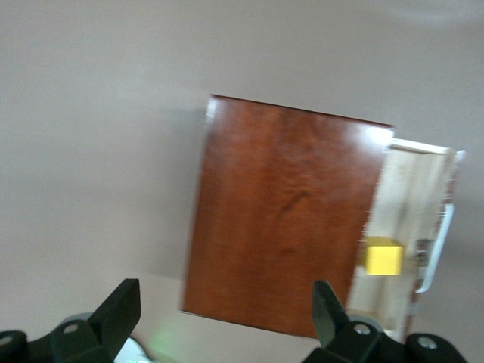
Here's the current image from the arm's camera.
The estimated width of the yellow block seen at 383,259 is 6 cm.
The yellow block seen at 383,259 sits 48 cm from the camera.
